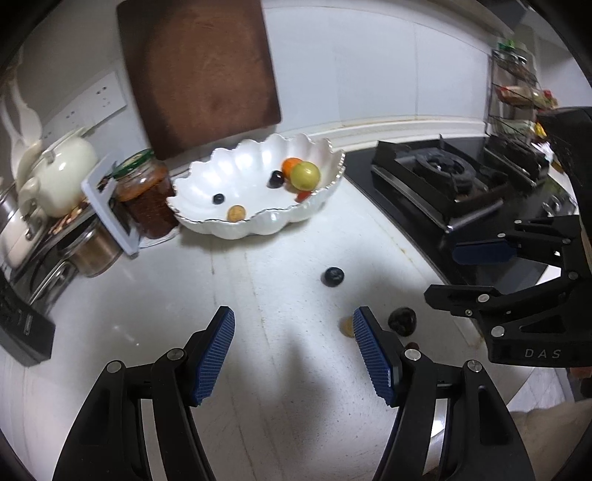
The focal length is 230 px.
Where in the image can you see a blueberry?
(332, 276)

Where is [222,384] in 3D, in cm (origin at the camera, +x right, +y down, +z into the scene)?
(-6.8, 12.9, 18.5)

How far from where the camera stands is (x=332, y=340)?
0.204 m

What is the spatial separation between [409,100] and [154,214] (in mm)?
663

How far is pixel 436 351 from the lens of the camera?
17.3 centimetres

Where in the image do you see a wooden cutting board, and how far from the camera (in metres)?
[201, 70], 0.284 metres

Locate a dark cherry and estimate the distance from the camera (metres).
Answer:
[403, 321], 0.184 metres

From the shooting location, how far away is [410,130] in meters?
0.513

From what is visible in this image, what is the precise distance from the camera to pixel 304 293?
9.68 inches

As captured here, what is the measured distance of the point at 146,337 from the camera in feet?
0.743

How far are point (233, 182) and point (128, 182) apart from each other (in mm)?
201

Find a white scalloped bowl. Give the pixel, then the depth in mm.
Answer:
(318,197), 264 mm

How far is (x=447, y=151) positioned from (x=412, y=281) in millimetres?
328

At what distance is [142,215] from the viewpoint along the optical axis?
311mm

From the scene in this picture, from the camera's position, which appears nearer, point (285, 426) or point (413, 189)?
point (285, 426)

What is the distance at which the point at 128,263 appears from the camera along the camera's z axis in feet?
1.077

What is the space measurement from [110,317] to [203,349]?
304 millimetres

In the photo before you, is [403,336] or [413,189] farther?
[413,189]

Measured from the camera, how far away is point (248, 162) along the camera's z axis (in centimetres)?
43.3

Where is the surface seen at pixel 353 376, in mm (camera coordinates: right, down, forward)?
(53, 111, 176)

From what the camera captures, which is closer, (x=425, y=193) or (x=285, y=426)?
(x=285, y=426)
